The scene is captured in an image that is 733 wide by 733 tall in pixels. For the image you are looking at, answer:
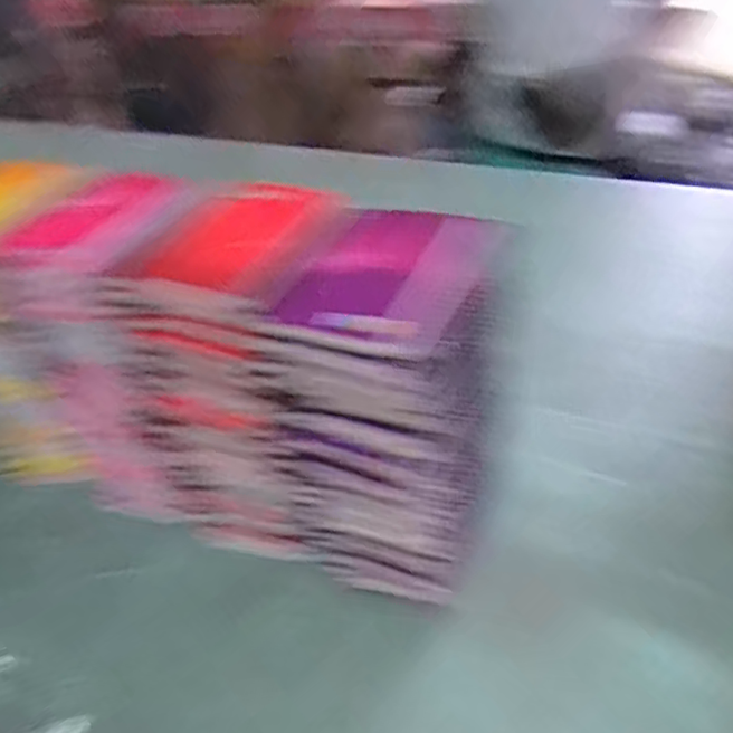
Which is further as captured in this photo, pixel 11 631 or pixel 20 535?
pixel 20 535

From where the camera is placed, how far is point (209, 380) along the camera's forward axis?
479 mm

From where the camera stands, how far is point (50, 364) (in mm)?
594

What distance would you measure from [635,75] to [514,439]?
1.505 m

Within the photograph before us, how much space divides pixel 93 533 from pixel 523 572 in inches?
15.67

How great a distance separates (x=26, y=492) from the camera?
692 mm

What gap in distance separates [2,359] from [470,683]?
0.477 metres

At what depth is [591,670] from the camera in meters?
0.478

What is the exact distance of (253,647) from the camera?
54.1 centimetres

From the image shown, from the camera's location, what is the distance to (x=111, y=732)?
499mm

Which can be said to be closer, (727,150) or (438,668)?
(438,668)

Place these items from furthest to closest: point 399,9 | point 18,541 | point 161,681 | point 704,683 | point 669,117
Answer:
point 399,9, point 669,117, point 18,541, point 161,681, point 704,683

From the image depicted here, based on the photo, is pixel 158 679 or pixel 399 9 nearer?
pixel 158 679

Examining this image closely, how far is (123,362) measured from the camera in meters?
0.530

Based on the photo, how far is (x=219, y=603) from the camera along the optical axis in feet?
1.885

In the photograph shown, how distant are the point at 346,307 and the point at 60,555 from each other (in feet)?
1.367

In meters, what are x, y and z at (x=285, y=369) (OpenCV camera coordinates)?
(-0.048, 0.002, 0.417)

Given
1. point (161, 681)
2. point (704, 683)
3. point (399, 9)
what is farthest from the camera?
point (399, 9)

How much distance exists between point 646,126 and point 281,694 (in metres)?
1.799

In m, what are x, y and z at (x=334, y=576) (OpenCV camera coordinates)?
(-0.025, 0.169, 0.552)

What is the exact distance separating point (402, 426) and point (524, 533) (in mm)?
197

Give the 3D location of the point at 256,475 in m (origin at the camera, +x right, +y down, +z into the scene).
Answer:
(-0.084, 0.084, 0.528)

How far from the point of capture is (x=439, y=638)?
0.500 metres
